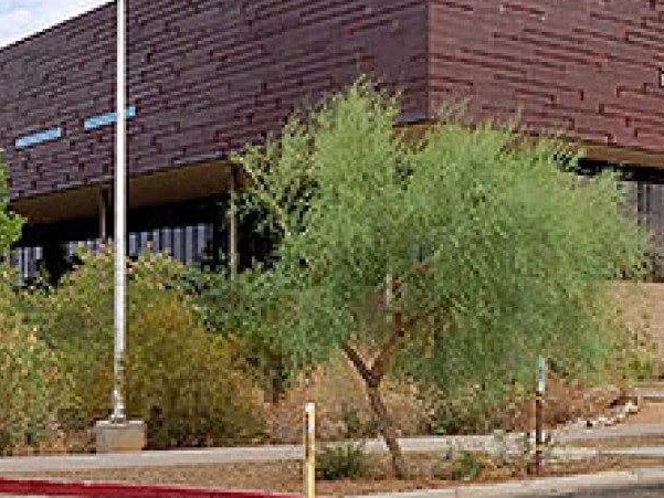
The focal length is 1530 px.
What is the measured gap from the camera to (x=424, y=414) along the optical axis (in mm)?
28793

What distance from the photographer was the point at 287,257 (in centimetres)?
1909

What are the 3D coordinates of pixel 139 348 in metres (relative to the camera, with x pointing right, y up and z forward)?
(-3.21, -1.66, 25.72)

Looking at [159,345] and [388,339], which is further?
[159,345]

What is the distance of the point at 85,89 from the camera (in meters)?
51.0

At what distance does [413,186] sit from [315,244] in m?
1.39

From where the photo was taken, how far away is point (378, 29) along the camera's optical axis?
3649cm

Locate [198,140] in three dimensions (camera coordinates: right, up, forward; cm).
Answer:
(-388, 315, 4442)

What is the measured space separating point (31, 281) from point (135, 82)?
34219 millimetres

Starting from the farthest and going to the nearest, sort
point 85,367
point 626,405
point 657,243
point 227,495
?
point 657,243
point 626,405
point 85,367
point 227,495

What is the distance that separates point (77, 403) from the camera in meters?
26.0

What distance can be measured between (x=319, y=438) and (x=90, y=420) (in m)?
3.99

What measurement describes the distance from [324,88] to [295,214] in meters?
19.4

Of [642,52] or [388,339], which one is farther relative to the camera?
[642,52]

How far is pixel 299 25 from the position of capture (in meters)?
39.5

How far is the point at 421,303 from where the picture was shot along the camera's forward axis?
18615 mm

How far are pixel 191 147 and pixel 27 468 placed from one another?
24197 millimetres

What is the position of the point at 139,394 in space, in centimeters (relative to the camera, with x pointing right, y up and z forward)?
(-317, -240, 2538)

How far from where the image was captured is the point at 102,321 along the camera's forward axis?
2985 cm

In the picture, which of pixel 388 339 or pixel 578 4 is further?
pixel 578 4

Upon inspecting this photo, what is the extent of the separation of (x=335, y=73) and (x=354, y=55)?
40.0 inches

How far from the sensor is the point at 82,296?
3142 cm

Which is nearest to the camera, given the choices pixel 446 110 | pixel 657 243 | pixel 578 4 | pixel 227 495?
pixel 227 495
